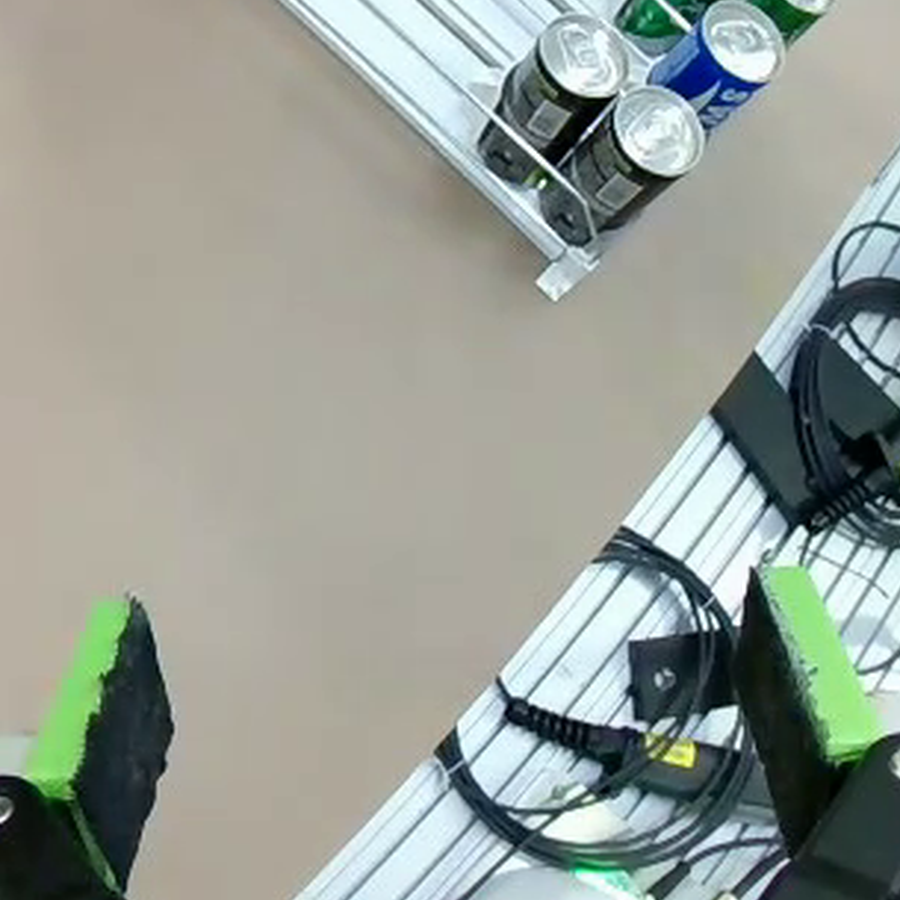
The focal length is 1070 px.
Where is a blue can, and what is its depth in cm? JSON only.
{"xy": [733, 51], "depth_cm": 53.9}
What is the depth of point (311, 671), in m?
0.54
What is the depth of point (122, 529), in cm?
54.3
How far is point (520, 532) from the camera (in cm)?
58.9
